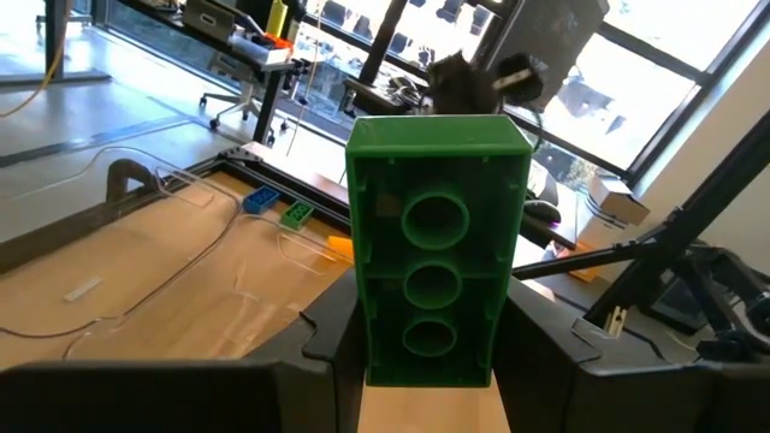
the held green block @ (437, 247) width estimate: 32mm
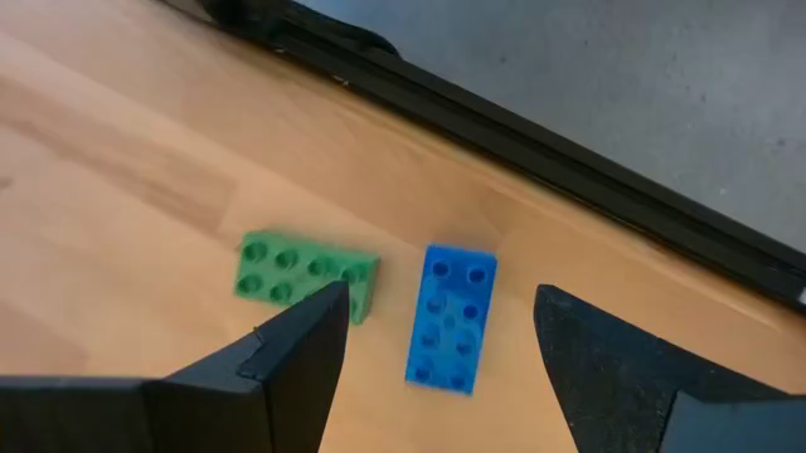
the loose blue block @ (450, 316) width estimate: 33mm
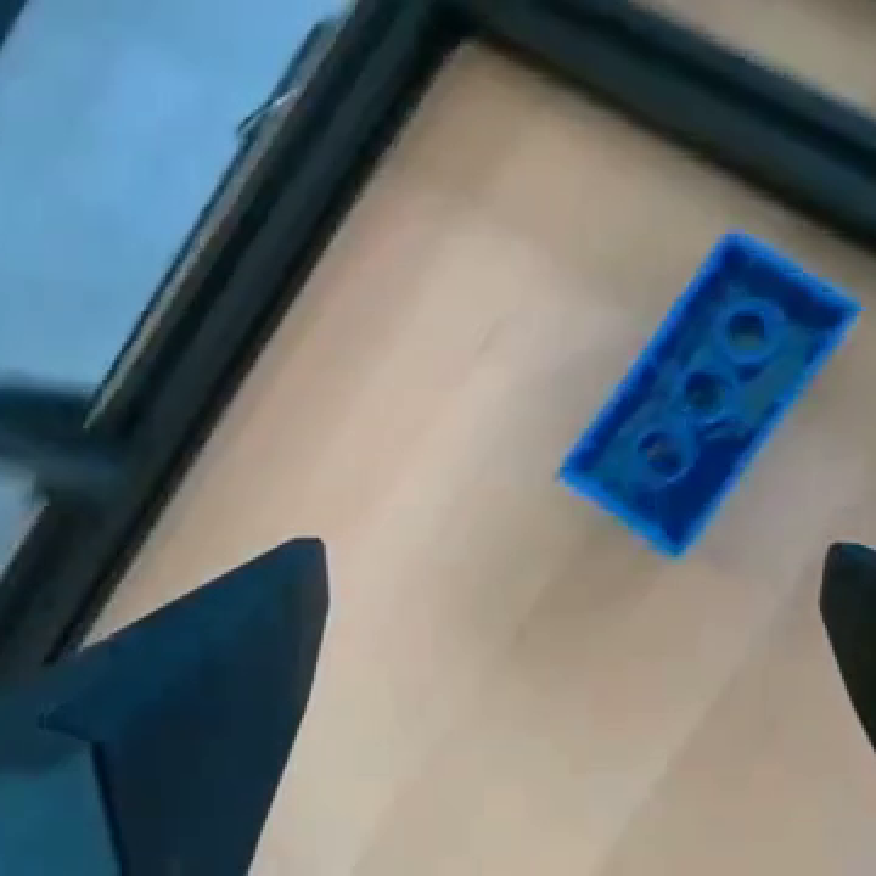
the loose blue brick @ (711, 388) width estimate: 31mm
